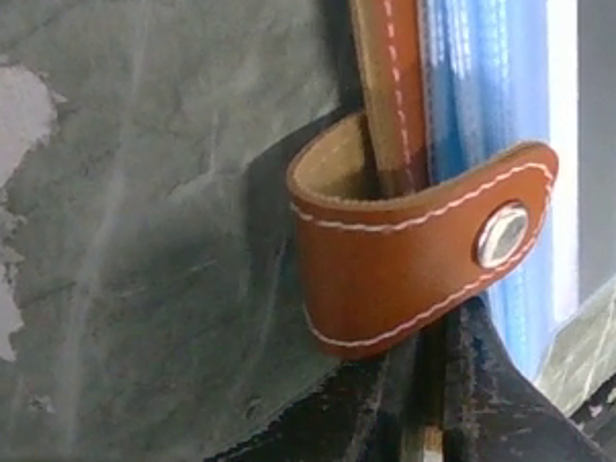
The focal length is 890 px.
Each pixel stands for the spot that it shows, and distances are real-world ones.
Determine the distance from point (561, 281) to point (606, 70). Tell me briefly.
About 3.6 centimetres, straight-line.
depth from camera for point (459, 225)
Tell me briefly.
It's roughly 10.6 centimetres from the lens.
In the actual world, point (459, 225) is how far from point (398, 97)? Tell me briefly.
About 1.8 centimetres, straight-line.
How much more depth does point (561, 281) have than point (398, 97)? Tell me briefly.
Something like 3.3 centimetres.
